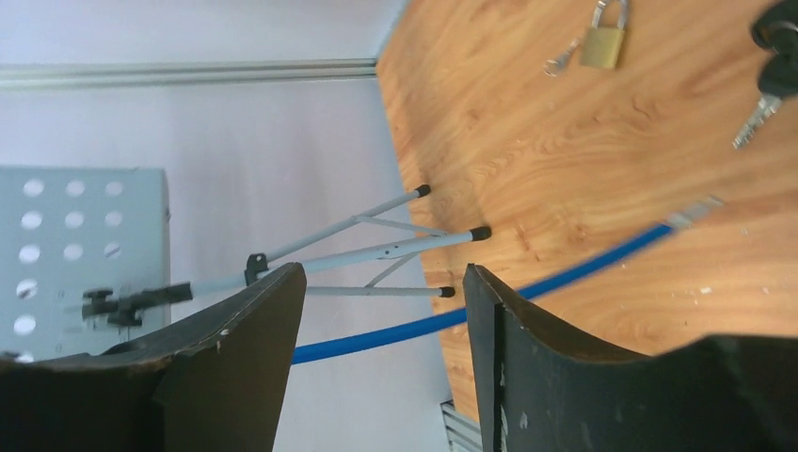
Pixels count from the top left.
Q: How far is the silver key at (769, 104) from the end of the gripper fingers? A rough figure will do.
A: Around 277 mm.
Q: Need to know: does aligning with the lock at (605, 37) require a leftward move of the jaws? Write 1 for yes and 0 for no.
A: 0
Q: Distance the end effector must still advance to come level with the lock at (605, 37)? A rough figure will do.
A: Around 255 mm.
